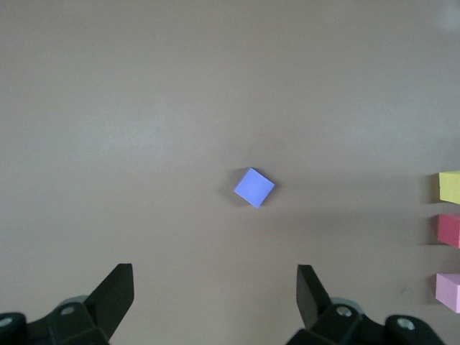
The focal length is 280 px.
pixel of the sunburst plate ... No sunburst plate in this image.
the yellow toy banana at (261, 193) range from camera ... Yellow toy banana not visible.
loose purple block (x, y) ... (253, 187)
